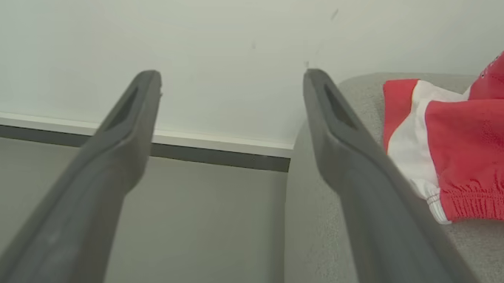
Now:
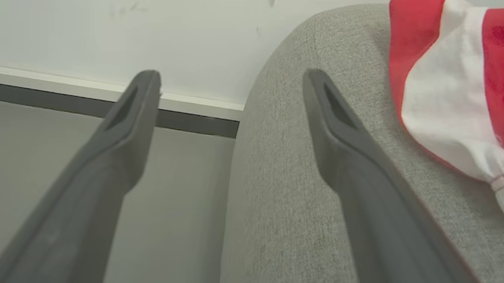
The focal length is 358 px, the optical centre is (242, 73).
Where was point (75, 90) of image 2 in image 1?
[159, 139]
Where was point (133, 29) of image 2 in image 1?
[203, 92]
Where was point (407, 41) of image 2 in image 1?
[393, 113]
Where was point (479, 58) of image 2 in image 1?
[424, 131]
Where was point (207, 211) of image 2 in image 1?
[268, 232]
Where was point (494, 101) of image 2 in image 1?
[435, 154]
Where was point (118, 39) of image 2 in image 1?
[192, 99]
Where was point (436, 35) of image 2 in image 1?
[408, 111]
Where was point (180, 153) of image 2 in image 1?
[243, 186]
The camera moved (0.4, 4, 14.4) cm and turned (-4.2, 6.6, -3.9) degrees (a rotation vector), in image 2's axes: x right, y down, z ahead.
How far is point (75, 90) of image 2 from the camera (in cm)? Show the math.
In image 1: (159, 139)
Lens distortion: small
Corrected for the turn = (159, 139) rotated by (4.2, -6.6, 3.9) degrees = (112, 107)
Shift in x = 112 - 75 = 37 px
Pixels from centre = 112 - 242 = -130 px
Depth = (focal length × move right - pixels from centre × move ahead) / shift = (358 × 0.4 - (-130) × 14.4) / 37 = (143.2 - (-1872)) / 37 = 2015.2 / 37 = 54.5 cm
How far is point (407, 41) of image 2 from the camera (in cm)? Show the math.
In image 1: (393, 113)
Lens distortion: small
Corrected for the turn = (393, 113) rotated by (4.2, -6.6, 3.9) degrees = (344, 94)
Shift in x = 344 - 407 = -63 px
Pixels from centre = 344 - 242 = 102 px
Depth = (focal length × move right - pixels from centre × move ahead) / shift = (358 × 0.4 - 102 × 14.4) / (-63) = (143.2 - 1468.8) / (-63) = -1325.6 / (-63) = 21.0 cm
